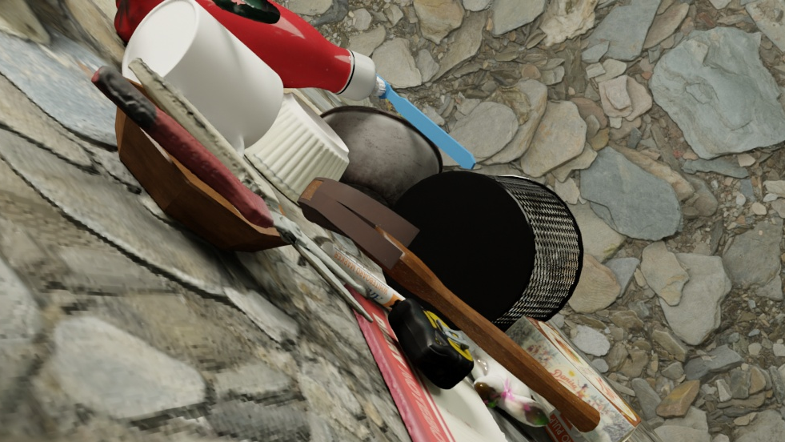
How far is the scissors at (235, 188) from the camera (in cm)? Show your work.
Edge pixels: (146, 85), (372, 321)
Actual size parallel to the image plane ≈ 17.7 cm
Apparent size = √((372 - 146)² + (321 - 85)²) = 327 px
Focal length ≈ 730 px
Depth = focal length × actual size / apparent size = 730 × 17.7 / 327 = 39.5 cm
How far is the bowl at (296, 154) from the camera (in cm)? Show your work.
Edge pixels: (278, 114), (341, 177)
Actual size parallel to the image plane ≈ 8.3 cm
Apparent size = √((341 - 278)² + (177 - 114)²) = 89 px
Depth = focal length × actual size / apparent size = 730 × 8.3 / 89 = 68.1 cm
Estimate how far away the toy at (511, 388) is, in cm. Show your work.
Edge pixels: (474, 362), (548, 422)
Actual size parallel to the image plane ≈ 8.9 cm
Apparent size = √((548 - 474)² + (422 - 362)²) = 95 px
Depth = focal length × actual size / apparent size = 730 × 8.9 / 95 = 68.4 cm
